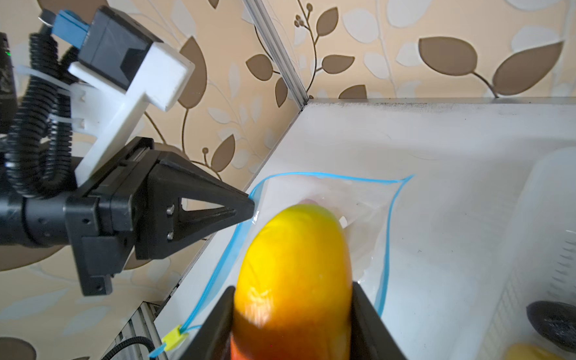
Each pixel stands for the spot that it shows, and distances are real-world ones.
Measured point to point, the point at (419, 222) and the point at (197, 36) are 23.7 in apart.
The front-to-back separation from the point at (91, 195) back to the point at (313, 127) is 20.5 in.
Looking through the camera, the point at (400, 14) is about 16.3 in away.
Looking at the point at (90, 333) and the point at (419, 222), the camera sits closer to the point at (419, 222).
